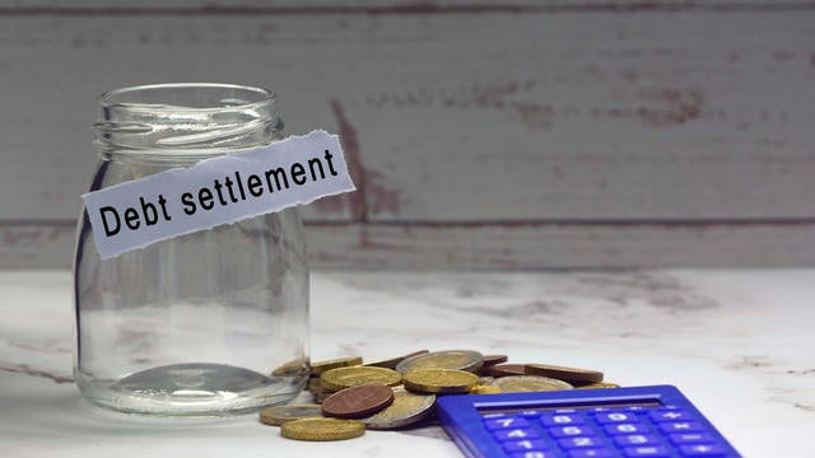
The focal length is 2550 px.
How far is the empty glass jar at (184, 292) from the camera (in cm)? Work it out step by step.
Edges: (190, 83), (190, 415)
Actual size ~ 10.2 cm
Size in pixels = 415 - 83 = 332 px
Depth = focal length * actual size / size in pixels = 2550 * 10.2 / 332 = 78.3 cm
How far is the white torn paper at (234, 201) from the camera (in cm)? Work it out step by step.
Edges: (90, 227), (344, 157)
Actual size ~ 7.7 cm
Size in pixels = sqrt((344 - 90)**2 + (227 - 157)**2) = 263 px
Depth = focal length * actual size / size in pixels = 2550 * 7.7 / 263 = 74.7 cm
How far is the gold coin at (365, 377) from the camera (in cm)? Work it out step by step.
Edges: (318, 382), (401, 374)
Actual size ~ 2.5 cm
Size in pixels = sqrt((401 - 318)**2 + (382 - 374)**2) = 83 px
Depth = focal length * actual size / size in pixels = 2550 * 2.5 / 83 = 76.8 cm
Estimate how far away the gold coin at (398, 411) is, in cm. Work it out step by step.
Edges: (365, 418), (431, 413)
Actual size ~ 1.9 cm
Size in pixels = sqrt((431 - 365)**2 + (418 - 413)**2) = 66 px
Depth = focal length * actual size / size in pixels = 2550 * 1.9 / 66 = 73.4 cm
